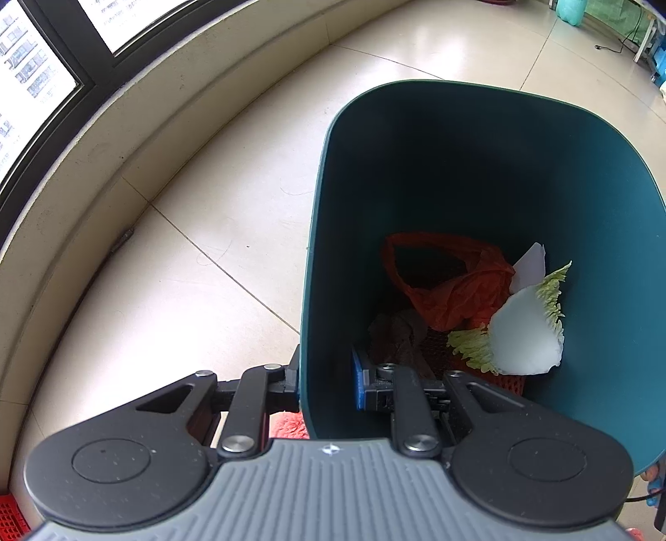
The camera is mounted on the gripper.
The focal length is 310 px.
The depth at the spot at 483,142 is 0.172 m.
Of the spot at 296,31 and the spot at 567,211, the more remote from the camera is the spot at 296,31.
The spot at 92,294 lies at roughly 0.485 m from the camera.
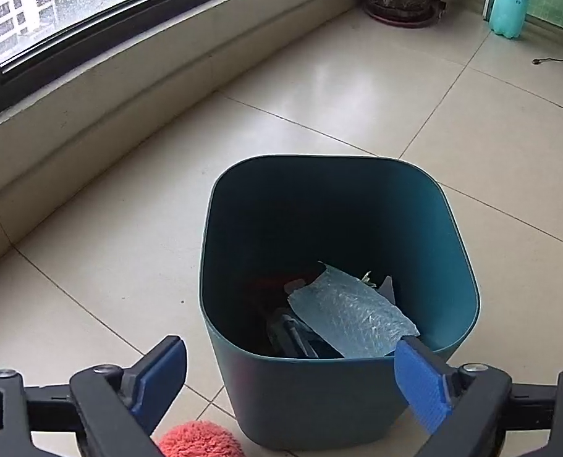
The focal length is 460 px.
The depth at the spot at 256,28 is 1.093 m.
Of the spot at 469,247 and the spot at 281,312, the more remote from the camera is the spot at 469,247.
The spot at 304,255 lies at roughly 0.599 m from the camera.
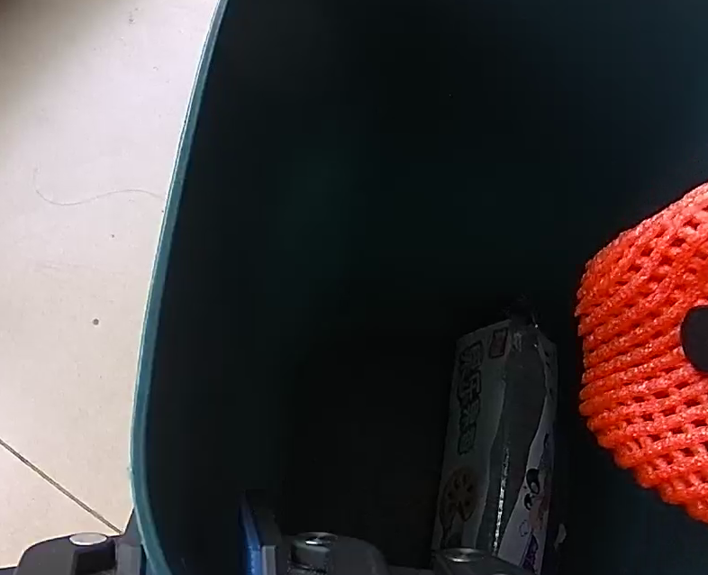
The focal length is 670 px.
The depth at the spot at 422,350 is 0.370 m.
Of the spot at 132,167 and the spot at 13,347, the more remote from the camera is the spot at 132,167.
The spot at 380,408 lies at roughly 0.366 m from the camera.
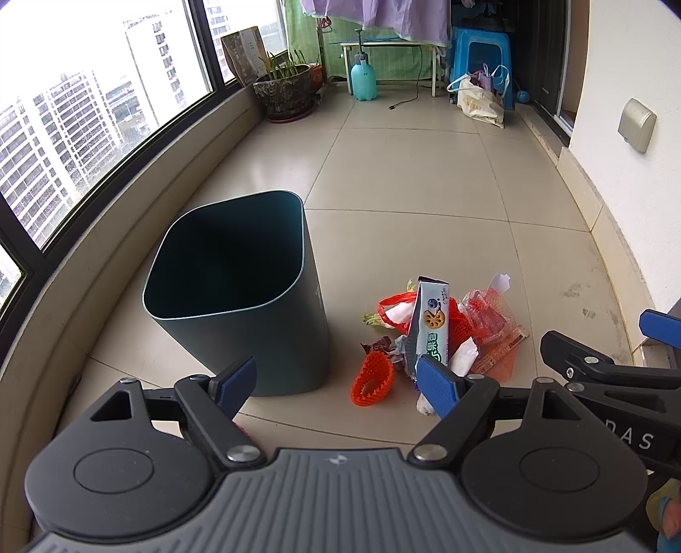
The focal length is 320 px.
The depth at the spot at 159,156 is 0.884 m.
Of the spot at 267,90 and the spot at 589,192, the more remote from the camera is the spot at 267,90.
The spot at 276,103 lies at roughly 1.301 m from the camera.
